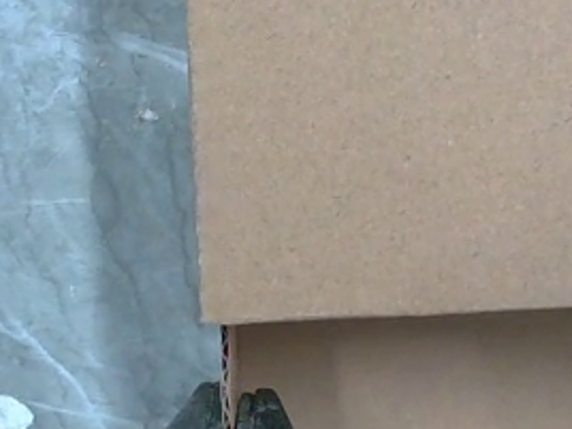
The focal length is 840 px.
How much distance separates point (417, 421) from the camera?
17.1 cm

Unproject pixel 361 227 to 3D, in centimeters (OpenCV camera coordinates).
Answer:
(1.0, 0.2, 11.1)

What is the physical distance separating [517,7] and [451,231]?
0.099 ft

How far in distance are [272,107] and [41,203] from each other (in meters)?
0.077

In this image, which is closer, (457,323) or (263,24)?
(263,24)

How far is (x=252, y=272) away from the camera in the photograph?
0.365 feet

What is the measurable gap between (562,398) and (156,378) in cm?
8.5

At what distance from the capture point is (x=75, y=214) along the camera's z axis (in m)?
0.171

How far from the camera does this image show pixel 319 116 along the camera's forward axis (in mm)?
111

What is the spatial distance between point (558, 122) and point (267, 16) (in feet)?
0.133

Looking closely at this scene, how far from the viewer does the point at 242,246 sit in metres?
0.111

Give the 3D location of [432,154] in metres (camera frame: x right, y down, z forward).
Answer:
(0.019, -0.008, 0.112)

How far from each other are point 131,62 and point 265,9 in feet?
0.220

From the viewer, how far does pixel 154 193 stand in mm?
172

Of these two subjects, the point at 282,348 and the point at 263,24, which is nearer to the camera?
the point at 263,24

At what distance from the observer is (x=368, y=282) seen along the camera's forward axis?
112 millimetres

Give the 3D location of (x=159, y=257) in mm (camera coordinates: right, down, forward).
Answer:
(-26, 9, 172)

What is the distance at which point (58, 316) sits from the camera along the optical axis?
0.562 feet

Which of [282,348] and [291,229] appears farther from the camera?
[282,348]

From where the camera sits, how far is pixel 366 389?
0.171 metres
